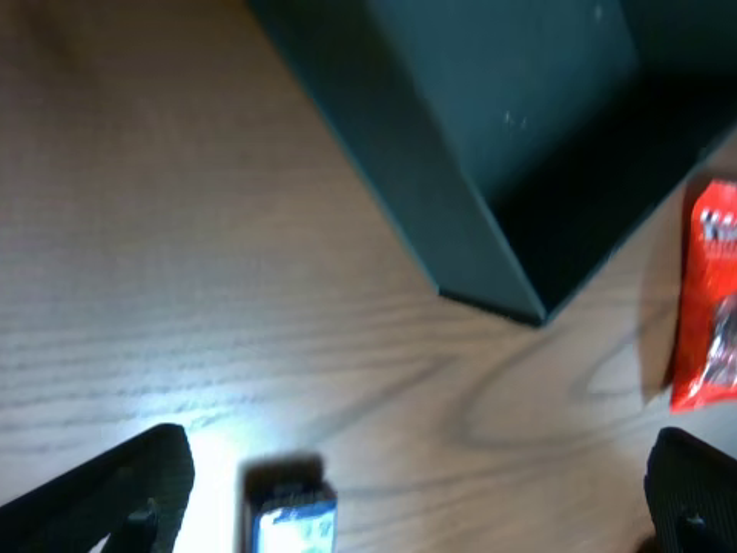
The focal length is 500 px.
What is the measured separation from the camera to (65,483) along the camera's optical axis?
7.4 cm

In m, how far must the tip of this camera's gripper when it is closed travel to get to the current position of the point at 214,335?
0.14

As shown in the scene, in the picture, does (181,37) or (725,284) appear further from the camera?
(725,284)

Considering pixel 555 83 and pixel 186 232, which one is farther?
pixel 555 83

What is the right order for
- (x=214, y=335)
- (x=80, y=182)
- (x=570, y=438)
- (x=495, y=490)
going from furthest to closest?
(x=570, y=438) → (x=495, y=490) → (x=214, y=335) → (x=80, y=182)

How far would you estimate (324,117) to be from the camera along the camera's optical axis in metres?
0.22

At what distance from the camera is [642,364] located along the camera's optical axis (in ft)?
1.11

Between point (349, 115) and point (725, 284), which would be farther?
point (725, 284)

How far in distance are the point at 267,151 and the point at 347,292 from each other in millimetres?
73

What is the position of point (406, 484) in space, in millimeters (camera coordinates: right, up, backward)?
(21, -114, -271)

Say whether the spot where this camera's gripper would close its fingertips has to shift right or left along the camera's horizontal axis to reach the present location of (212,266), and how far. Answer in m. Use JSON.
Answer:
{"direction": "left", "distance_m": 0.072}

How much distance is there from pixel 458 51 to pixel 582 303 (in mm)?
170

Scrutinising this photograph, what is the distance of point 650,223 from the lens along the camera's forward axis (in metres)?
0.32

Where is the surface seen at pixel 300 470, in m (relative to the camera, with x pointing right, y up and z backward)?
(-0.033, -0.094, -0.244)

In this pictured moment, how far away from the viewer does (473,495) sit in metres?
0.29

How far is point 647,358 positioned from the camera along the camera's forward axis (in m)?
0.34

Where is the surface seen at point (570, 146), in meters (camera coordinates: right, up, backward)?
(0.116, 0.075, -0.277)

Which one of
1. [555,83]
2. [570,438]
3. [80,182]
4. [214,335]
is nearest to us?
[80,182]

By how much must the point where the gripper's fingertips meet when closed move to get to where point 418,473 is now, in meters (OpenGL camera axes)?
(0.020, -0.075, -0.179)

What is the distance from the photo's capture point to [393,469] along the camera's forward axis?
266 millimetres

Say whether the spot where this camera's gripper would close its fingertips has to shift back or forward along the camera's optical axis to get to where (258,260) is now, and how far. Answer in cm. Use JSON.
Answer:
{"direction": "forward", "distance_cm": 12.6}

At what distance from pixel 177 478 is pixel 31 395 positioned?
13.4cm

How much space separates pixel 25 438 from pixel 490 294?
188 millimetres

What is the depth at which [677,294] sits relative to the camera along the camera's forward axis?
0.34 metres

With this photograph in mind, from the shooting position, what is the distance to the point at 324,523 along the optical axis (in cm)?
22.8

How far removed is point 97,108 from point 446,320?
0.18m

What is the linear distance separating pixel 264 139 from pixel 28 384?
12.9cm
